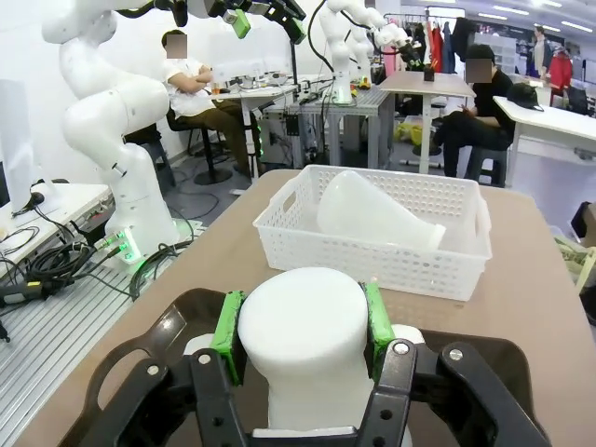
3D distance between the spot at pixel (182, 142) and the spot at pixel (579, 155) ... 4.98m
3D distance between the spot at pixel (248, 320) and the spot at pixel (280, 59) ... 2.56m
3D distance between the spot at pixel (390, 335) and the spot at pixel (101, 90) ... 0.76m
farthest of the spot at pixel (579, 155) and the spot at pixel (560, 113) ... The spot at pixel (579, 155)
